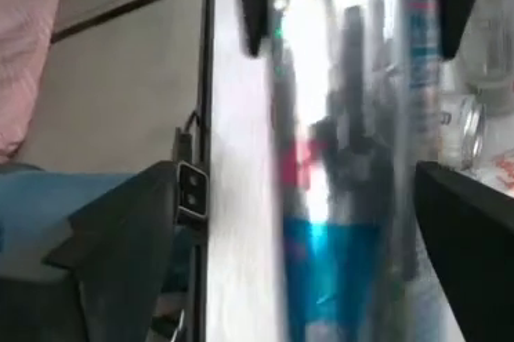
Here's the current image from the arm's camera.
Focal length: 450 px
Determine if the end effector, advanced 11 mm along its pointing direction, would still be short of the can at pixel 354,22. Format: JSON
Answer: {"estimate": true}
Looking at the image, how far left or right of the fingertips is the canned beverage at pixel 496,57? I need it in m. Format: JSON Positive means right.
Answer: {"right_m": 0.136}
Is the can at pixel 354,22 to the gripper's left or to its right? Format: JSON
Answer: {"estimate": "right"}
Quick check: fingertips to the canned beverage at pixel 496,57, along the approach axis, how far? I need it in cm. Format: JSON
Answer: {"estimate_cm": 17.4}
